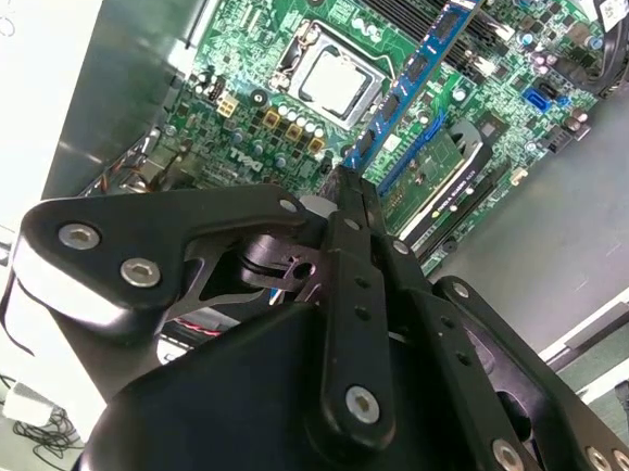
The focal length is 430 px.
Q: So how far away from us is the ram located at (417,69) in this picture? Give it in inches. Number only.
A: 6.6
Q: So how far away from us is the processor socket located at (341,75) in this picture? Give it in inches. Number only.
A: 11.0
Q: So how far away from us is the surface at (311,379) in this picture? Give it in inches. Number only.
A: 2.8
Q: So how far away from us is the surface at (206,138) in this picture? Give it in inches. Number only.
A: 12.4
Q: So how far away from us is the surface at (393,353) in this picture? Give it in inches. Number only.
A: 3.5
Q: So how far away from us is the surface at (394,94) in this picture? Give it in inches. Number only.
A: 6.8
